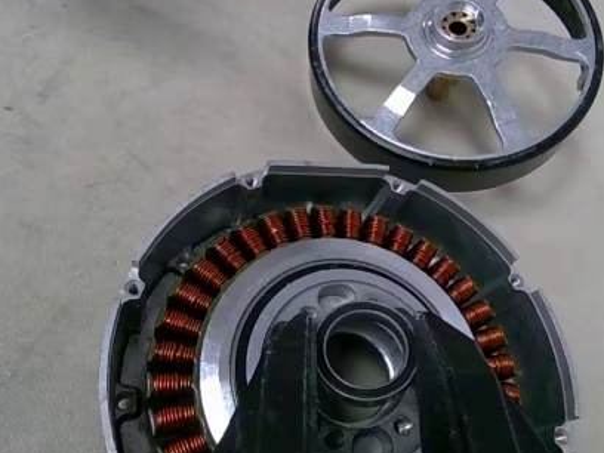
Farther one, the motor housing @ (x=203, y=339) or the point at (x=196, y=144)? -> the point at (x=196, y=144)
Looking at this photo, what's the depth of the point at (x=33, y=45)? -> 0.156 m
Let me know whether the point at (x=357, y=11) is farther from the camera than 0.1 m. -> yes
Who's closer to the camera, the point at (x=342, y=255) or the point at (x=486, y=400)? -> the point at (x=486, y=400)
